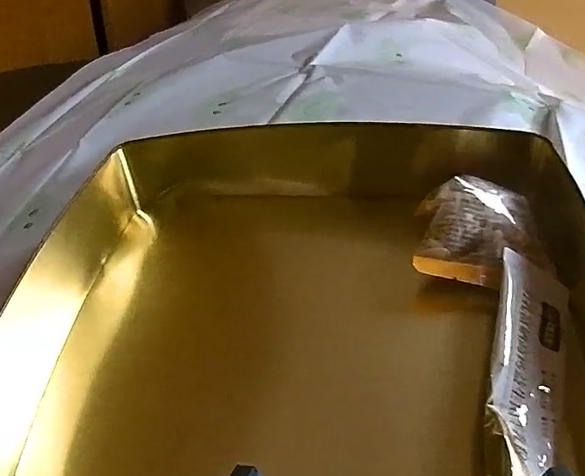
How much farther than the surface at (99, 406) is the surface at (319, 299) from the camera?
About 3.7 cm further away.
